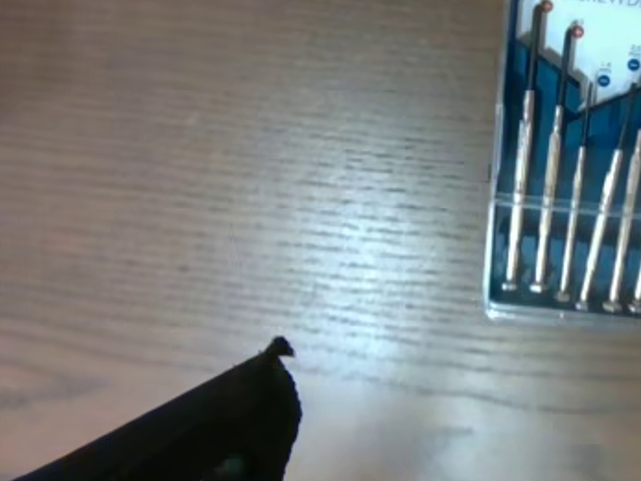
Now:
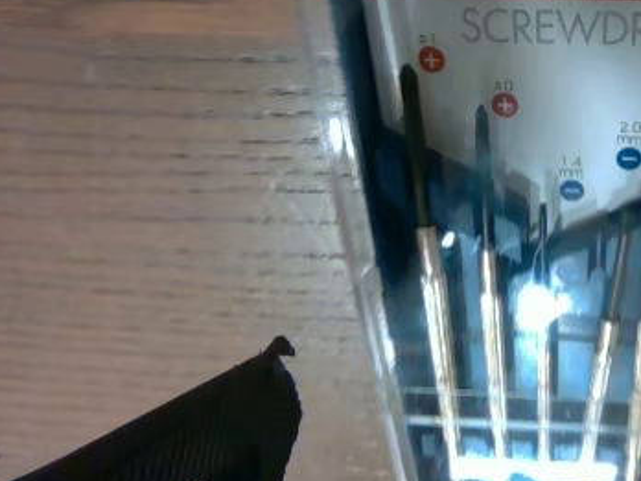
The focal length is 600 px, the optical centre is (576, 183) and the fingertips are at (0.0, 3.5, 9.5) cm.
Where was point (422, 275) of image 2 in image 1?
[521, 119]
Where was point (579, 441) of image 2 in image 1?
[594, 218]
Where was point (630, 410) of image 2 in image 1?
[625, 201]
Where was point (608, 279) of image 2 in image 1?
[620, 126]
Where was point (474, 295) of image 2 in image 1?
[547, 132]
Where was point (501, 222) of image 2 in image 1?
[569, 91]
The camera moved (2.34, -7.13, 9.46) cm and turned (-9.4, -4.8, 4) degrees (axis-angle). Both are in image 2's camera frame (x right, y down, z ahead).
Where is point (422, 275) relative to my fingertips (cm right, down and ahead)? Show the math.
Match in image 1: (521, 119)
Lens distortion: small
Corrected for the turn = (521, 119) rotated by (9.4, 4.8, -4) degrees = (563, 20)
Shift in y = 20 − 275 = -255 px
Pixels from centre = 20 − 183 = -163 px
Depth = (focal length × move down − pixels from centre × move ahead) ÷ shift = (600 × (-7.13) − (-163) × 9.46) ÷ (-255) = (-4278 − (-1541.98)) ÷ (-255) = -2736.02 ÷ (-255) = 10.7 cm
Right of the camera = (x − centre x) × depth ÷ focal length = (422 − 576) × 10.7 ÷ 600 = -2.7 cm
Down from the camera = (y − centre y) × depth ÷ focal length = (275 − 183) × 10.7 ÷ 600 = 1.6 cm
Offset = (right, down, depth) − fingertips = (-2.7, 1.6, 10.7) − (0.0, 3.5, 9.5) = (-2.7, -1.9, 1.2) cm
Between the fingers? no
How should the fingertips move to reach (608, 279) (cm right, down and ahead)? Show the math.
Match in image 1: (620, 126)
Lens distortion: small
Corrected for the turn = (620, 126) rotated by (9.4, 4.8, -4) degrees = (665, 18)
Shift in y = 18 − 279 = -261 px
Pixels from centre = 18 − 183 = -165 px
Depth = (focal length × move down − pixels from centre × move ahead) ÷ shift = (600 × (-7.13) − (-165) × 9.46) ÷ (-261) = (-4278 − (-1560.9)) ÷ (-261) = -2717.1 ÷ (-261) = 10.4 cm
Right of the camera = (x − centre x) × depth ÷ focal length = (608 − 576) × 10.4 ÷ 600 = 0.6 cm
Down from the camera = (y − centre y) × depth ÷ focal length = (279 − 183) × 10.4 ÷ 600 = 1.7 cm
Offset = (right, down, depth) − fingertips = (0.6, 1.7, 10.4) − (0.0, 3.5, 9.5) = (0.6, -1.8, 0.9) cm
Between the fingers? no
